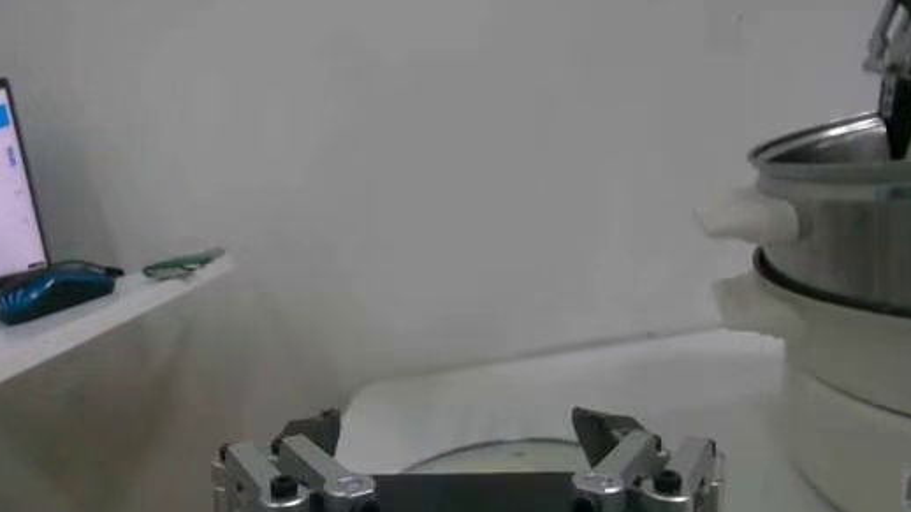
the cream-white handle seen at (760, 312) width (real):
3.1 centimeters
